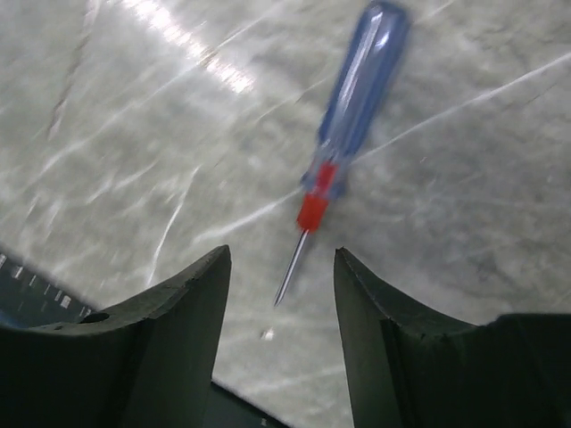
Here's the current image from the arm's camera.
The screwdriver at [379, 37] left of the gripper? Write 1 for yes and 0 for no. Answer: 0
